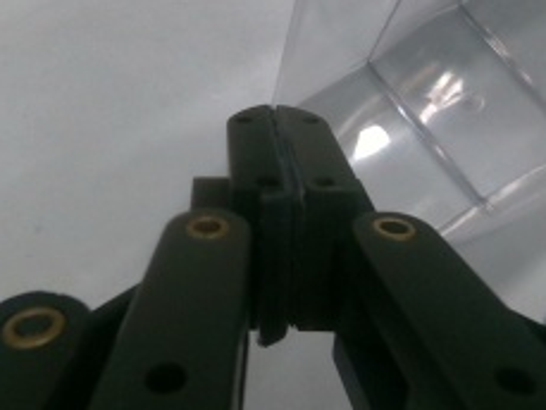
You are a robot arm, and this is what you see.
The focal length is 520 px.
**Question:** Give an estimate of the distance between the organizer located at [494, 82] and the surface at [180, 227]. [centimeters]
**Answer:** 13.1 cm.

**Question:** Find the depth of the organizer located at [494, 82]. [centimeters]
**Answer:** 17.1 cm.

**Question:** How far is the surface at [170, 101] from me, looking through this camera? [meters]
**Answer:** 0.155 m.

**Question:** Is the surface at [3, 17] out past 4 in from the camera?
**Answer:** Yes.

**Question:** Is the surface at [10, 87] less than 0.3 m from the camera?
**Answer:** Yes.

